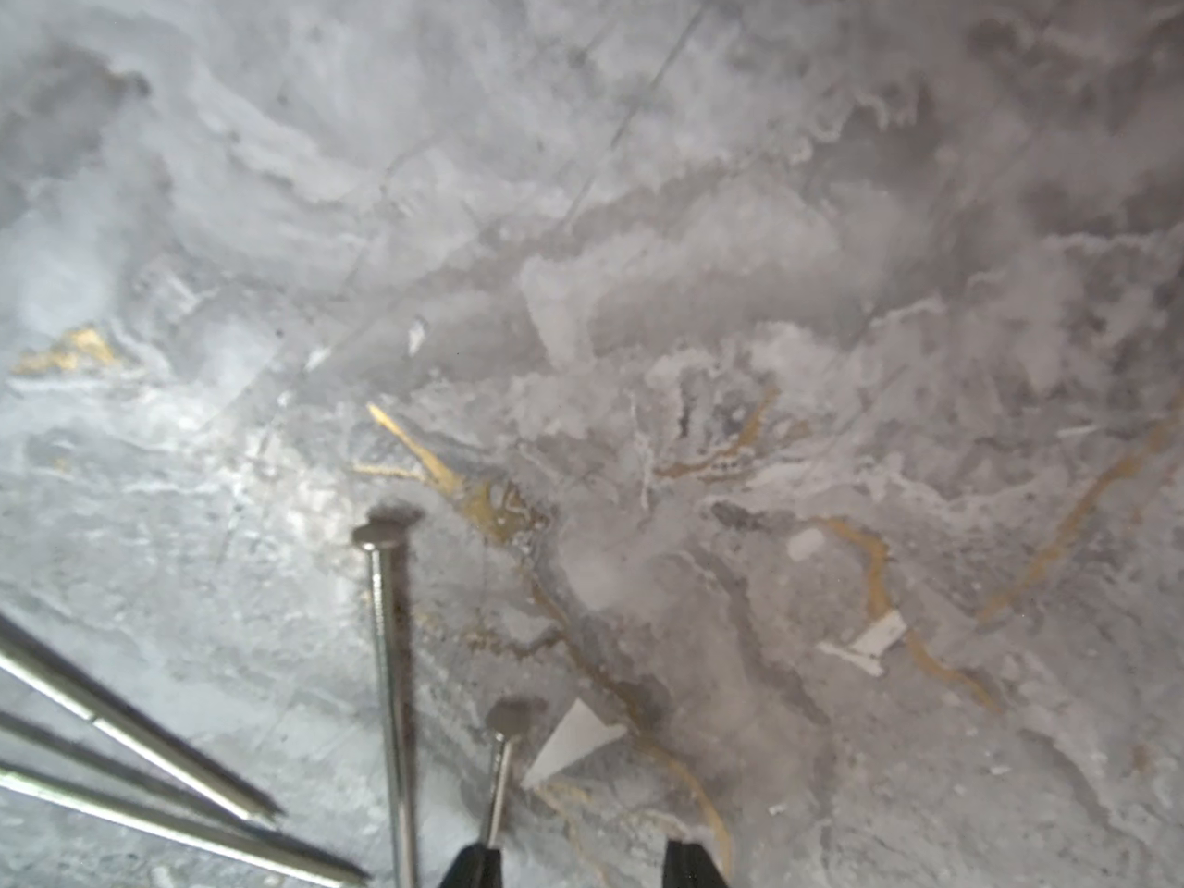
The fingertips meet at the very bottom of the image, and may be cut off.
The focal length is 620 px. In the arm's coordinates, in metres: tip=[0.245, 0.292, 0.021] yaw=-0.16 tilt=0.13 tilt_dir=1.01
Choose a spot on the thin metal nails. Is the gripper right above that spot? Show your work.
Thin metal nails: pixel (15, 661)
Going straight down, the gripper lands at: (598, 826)
Offset right in the image ≈ -0.082 m
Offset up in the image ≈ 0.033 m
Image right, in the arm's axes = (cos(yaw), sin(yaw)) = (cos(-0.16), sin(-0.16)) = (0.987, -0.159)
Image up, in the arm's axes = (-sin(yaw), cos(yaw)) = (0.159, 0.987)
Move = offset right * image right + offset up * image up = -0.082 * (0.987, -0.159) + 0.033 * (0.159, 0.987) = (-0.076, 0.046) m
Goal = tip + move = (0.245, 0.292) + (-0.076, 0.046) = (0.169, 0.338) m
Distance to move = sqrt((-0.076)^2 + 0.046^2) = 0.089 m
Lined up (within 0.02 m)? 0.089 >= 0.02, so no
